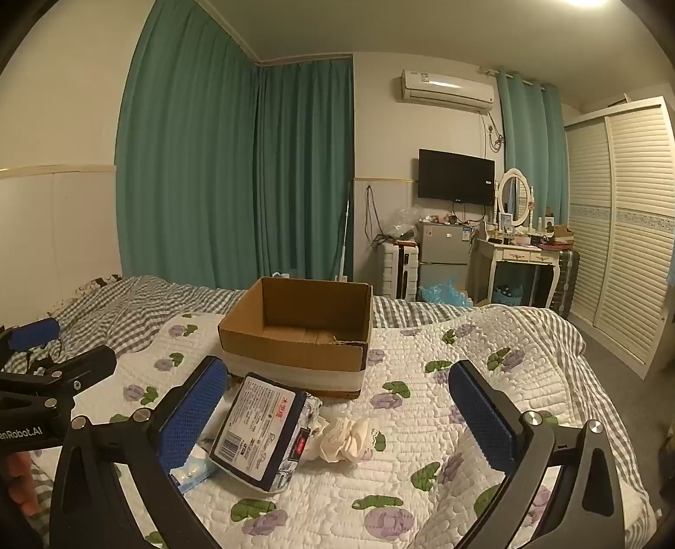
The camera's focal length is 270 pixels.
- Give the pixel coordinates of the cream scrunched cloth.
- x=348, y=439
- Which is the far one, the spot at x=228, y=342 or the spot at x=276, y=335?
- the spot at x=276, y=335
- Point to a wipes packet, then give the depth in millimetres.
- x=193, y=467, 184 mm
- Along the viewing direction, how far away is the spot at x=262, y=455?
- 199 mm
